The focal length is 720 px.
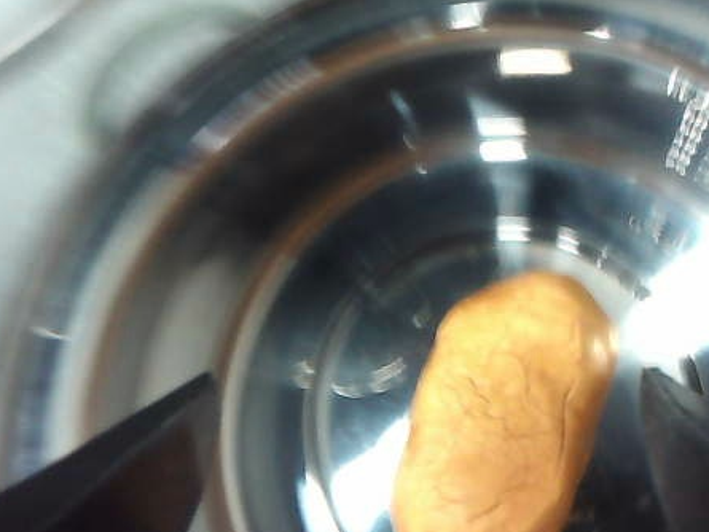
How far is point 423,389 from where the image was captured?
0.20 m

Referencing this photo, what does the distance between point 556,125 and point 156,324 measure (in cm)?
13.7

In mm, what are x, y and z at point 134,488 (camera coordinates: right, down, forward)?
(-28, 29, 99)

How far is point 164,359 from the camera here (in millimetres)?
232

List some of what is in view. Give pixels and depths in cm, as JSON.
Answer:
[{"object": "potato", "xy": [502, 424], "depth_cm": 18.5}]

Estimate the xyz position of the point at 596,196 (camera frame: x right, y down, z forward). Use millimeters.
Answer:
(82, -23, 236)

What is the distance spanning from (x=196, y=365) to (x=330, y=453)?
0.06m

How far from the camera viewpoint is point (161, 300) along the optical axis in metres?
0.23

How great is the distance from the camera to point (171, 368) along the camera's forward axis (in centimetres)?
23.5

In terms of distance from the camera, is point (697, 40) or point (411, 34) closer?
point (697, 40)

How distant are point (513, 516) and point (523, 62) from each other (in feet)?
0.40

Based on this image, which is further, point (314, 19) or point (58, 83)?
point (58, 83)

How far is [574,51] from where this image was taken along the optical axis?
0.618 ft

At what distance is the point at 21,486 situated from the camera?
0.09 m

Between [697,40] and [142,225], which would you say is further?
[142,225]

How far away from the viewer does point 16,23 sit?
404 mm

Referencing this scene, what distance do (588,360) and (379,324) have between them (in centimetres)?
9.4

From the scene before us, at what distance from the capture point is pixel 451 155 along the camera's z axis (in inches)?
9.65
